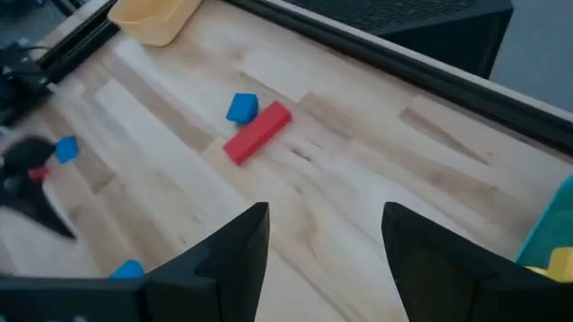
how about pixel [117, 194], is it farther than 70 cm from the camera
no
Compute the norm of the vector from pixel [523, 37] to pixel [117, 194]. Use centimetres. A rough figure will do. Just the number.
166
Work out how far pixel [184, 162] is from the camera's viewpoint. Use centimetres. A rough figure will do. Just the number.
41
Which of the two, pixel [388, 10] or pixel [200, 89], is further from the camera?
pixel [388, 10]
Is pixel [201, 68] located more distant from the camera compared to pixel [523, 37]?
no
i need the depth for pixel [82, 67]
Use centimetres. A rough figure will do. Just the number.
60
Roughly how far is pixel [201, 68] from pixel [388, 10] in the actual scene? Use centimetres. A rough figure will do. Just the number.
57
